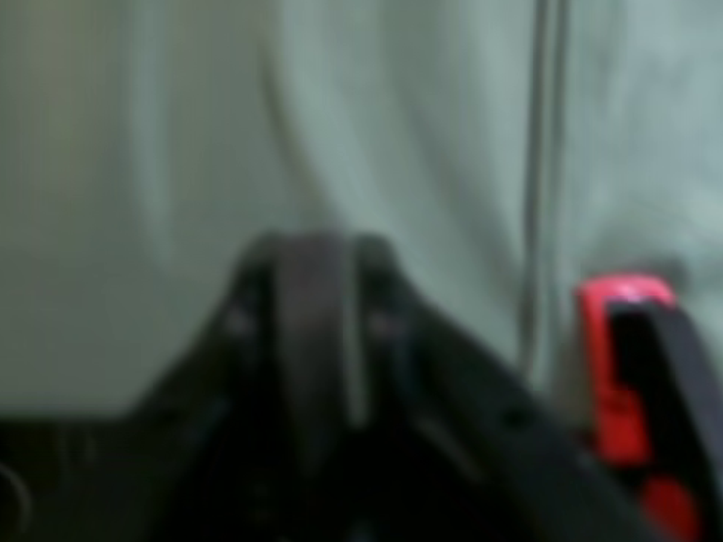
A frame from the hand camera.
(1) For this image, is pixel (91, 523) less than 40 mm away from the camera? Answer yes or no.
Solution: No
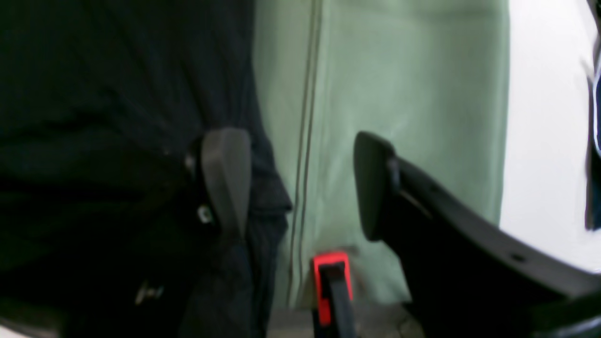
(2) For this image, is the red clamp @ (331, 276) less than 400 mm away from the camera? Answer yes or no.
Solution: Yes
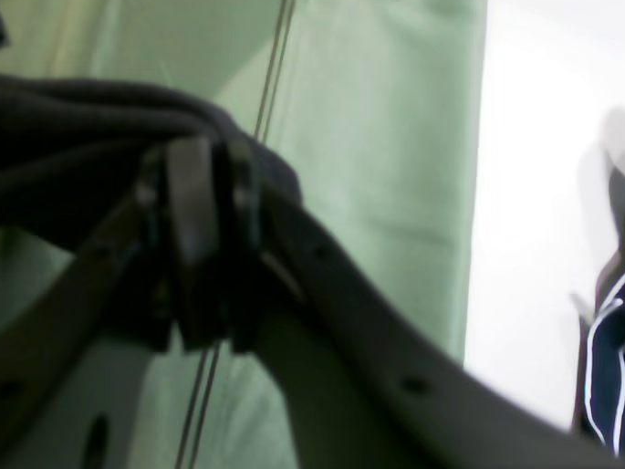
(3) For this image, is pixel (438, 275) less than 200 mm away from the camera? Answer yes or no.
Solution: No
